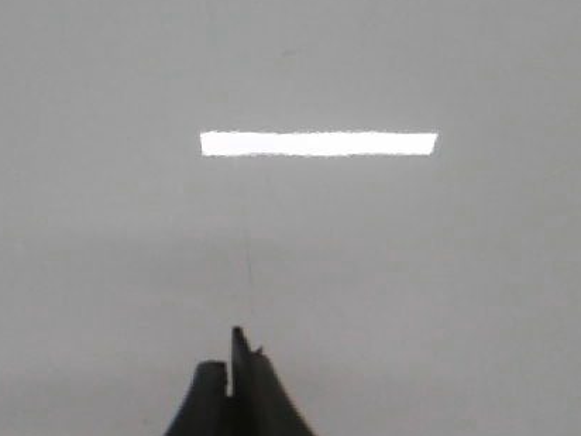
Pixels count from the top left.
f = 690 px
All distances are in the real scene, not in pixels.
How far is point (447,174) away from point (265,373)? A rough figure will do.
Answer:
about 23 cm
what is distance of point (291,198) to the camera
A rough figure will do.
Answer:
about 32 cm
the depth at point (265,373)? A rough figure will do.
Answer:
about 11 cm
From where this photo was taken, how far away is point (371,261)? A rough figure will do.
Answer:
about 32 cm
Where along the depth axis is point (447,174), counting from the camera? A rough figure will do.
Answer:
about 32 cm
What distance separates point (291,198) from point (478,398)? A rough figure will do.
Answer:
about 12 cm
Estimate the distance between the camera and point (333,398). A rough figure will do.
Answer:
about 32 cm
